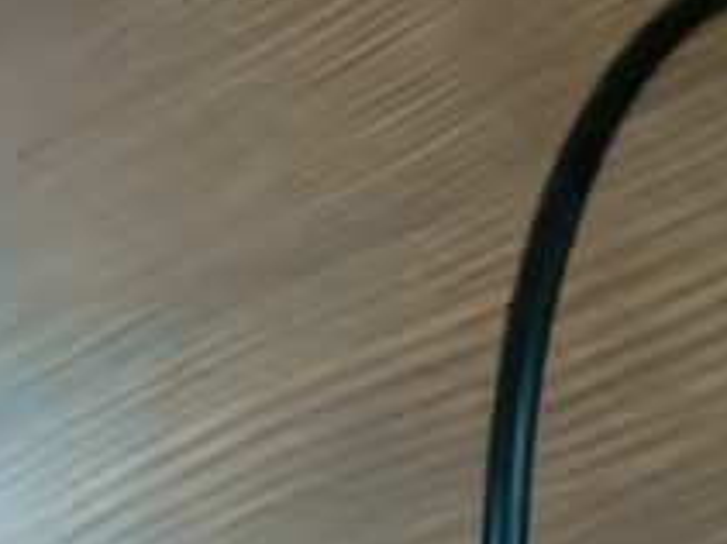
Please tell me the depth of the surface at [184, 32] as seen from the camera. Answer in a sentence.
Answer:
From where the picture was taken, the surface at [184, 32] is about 166mm away.
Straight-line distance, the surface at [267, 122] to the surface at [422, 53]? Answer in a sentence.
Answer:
Measured point to point, the surface at [267, 122] and the surface at [422, 53] are 24mm apart.
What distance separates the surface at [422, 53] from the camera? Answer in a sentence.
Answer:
The camera sees the surface at [422, 53] at a depth of 160mm.
